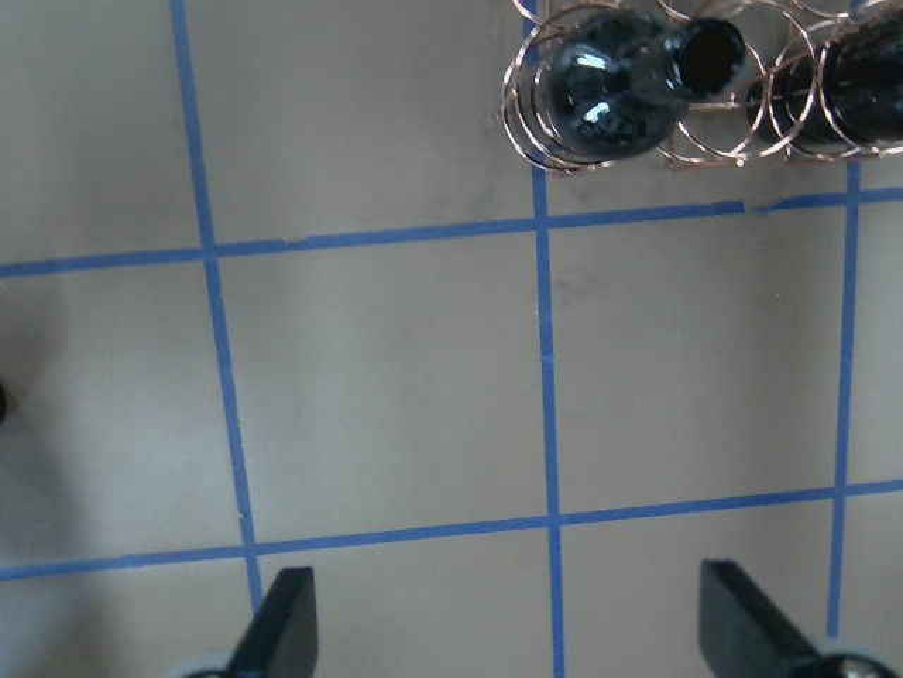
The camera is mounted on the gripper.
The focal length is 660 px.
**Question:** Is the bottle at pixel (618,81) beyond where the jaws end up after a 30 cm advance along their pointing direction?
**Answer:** No

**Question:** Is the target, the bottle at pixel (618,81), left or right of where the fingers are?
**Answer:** Right

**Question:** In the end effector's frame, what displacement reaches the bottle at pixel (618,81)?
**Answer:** Right: 6.0 cm; up: 15.6 cm; forward: 14.9 cm

